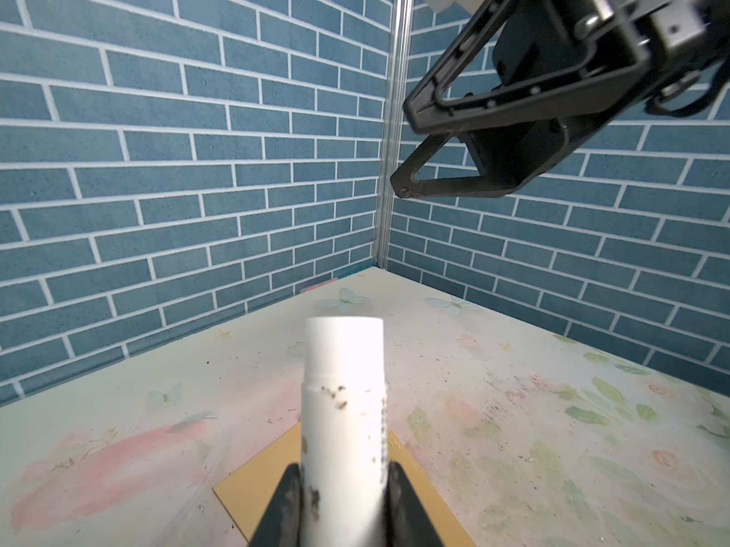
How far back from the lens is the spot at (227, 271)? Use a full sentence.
The distance from the camera to the spot at (227, 271) is 56.3cm.
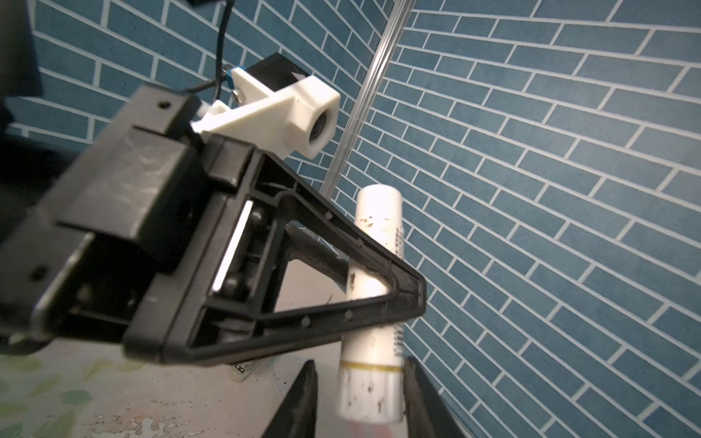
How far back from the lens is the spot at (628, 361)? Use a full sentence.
The distance from the camera to the spot at (628, 361) is 38.1cm.
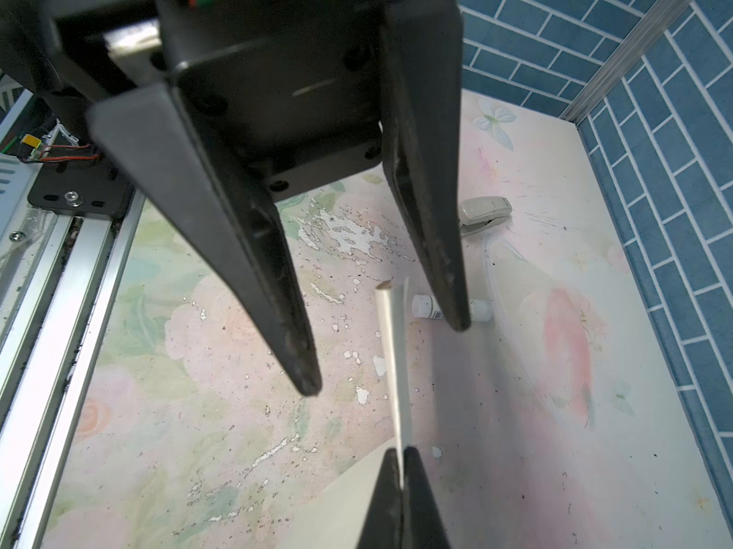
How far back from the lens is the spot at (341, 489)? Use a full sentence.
The distance from the camera to the spot at (341, 489) is 27.6cm.
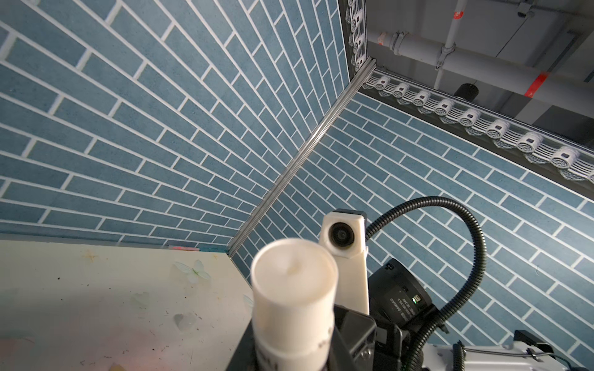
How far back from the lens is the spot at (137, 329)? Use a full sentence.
The distance from the camera to the spot at (137, 329) is 39.1cm.
